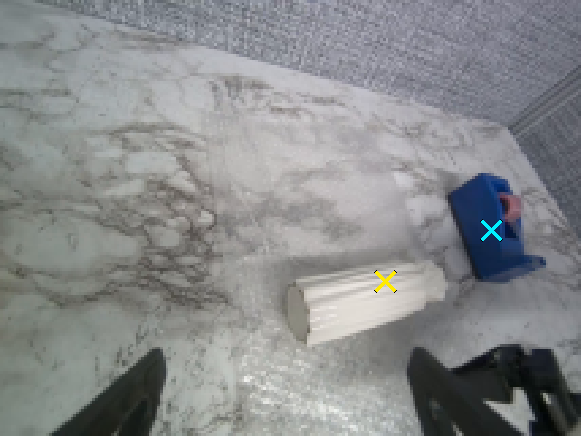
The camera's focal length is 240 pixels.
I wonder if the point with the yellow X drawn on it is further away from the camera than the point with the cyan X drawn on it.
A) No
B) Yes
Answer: A
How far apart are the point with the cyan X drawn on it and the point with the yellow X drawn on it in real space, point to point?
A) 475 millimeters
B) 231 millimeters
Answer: B
